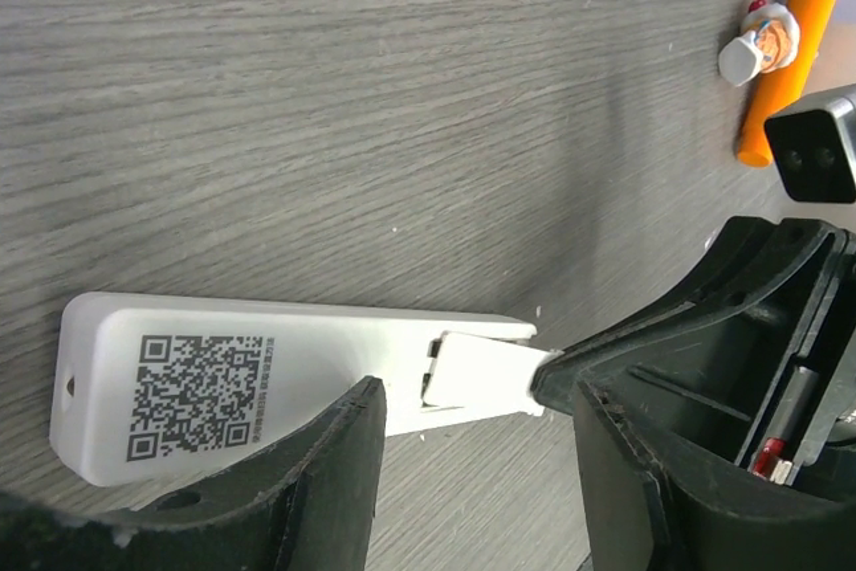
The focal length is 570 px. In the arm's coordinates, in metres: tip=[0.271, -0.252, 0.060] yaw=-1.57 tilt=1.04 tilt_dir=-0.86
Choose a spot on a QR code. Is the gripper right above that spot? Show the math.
QR code: at (200, 371)
Going straight down, the gripper lands at: (405, 365)
Offset right in the image ≈ -0.058 m
Offset up in the image ≈ 0.015 m
Image right, in the arm's axes = (cos(yaw), sin(yaw)) = (cos(-1.57), sin(-1.57)) = (0.001, -1.000)
Image up, in the arm's axes = (-sin(yaw), cos(yaw)) = (1.000, 0.001)
Move = offset right × image right + offset up × image up = -0.058 × (0.001, -1.000) + 0.015 × (1.000, 0.001) = (0.015, 0.058) m
Target = tip + move = (0.271, -0.252) + (0.015, 0.058) = (0.286, -0.194) m
Length of the move = √(0.015² + 0.058²) = 0.060 m
Lined up (within 0.02 m)? 0.060 ≥ 0.02, so no
